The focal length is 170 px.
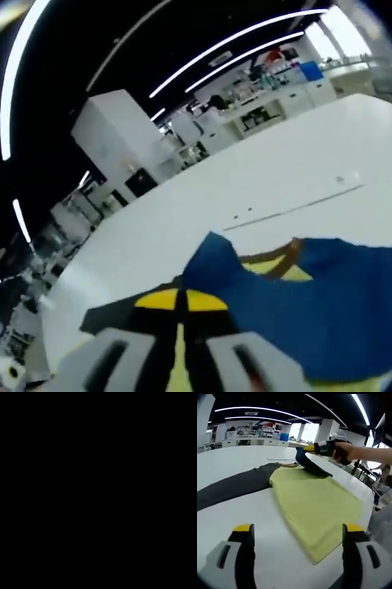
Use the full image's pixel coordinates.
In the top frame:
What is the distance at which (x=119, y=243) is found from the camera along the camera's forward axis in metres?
0.703

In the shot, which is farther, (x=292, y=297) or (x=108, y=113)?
(x=108, y=113)

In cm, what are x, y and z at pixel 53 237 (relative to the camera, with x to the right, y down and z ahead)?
(-460.8, 126.3, 405.6)

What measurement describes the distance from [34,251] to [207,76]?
8.216m

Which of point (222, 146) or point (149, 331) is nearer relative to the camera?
point (149, 331)

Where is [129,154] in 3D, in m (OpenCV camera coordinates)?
(-1.066, -0.689, 2.598)

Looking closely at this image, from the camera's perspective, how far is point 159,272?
1.180 ft

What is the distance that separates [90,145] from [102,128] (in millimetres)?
500

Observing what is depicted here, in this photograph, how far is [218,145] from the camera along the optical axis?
2151 mm

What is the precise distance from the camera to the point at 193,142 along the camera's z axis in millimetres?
2287

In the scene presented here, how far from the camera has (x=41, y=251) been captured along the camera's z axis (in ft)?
11.775

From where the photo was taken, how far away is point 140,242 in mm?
567

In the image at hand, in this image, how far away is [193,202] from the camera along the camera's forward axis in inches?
22.62

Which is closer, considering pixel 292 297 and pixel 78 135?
pixel 292 297

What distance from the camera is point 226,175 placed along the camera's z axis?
1.927 ft

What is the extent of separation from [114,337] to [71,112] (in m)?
3.606

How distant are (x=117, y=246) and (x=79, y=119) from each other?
3.073m

